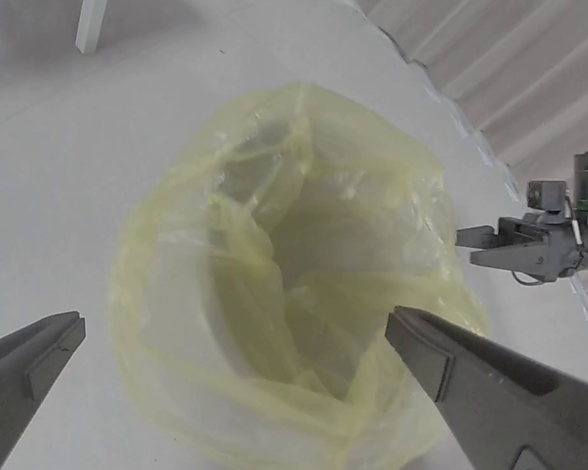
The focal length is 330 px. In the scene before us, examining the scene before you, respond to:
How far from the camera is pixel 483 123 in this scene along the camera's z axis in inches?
48.59

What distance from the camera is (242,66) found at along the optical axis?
598 millimetres

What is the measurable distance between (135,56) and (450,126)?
111.7cm

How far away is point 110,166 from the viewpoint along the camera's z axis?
1.241 ft

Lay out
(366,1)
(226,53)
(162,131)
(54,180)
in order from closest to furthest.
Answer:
1. (54,180)
2. (162,131)
3. (226,53)
4. (366,1)

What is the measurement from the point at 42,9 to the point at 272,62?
0.476m

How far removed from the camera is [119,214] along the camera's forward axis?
37.0 cm

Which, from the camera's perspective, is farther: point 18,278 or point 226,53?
point 226,53

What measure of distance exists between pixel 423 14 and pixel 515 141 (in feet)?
2.077

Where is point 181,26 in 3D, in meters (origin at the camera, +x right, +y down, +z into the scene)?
(-0.209, -0.400, 0.536)

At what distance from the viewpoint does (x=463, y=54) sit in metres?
1.102

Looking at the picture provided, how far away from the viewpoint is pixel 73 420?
275 millimetres

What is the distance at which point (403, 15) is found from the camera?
1.066m

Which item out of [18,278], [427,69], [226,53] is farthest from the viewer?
[427,69]

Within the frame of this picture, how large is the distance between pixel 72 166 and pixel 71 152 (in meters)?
0.021

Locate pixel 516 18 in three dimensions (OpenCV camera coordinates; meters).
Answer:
(0.821, -0.681, 0.915)

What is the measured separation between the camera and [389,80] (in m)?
1.003

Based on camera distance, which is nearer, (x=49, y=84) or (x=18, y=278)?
(x=18, y=278)

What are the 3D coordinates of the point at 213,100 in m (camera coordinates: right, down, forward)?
(-0.133, -0.226, 0.523)

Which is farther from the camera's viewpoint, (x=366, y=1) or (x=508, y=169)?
(x=508, y=169)

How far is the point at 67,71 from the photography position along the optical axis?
367 millimetres

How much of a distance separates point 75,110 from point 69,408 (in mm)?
364

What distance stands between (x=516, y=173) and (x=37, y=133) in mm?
1653
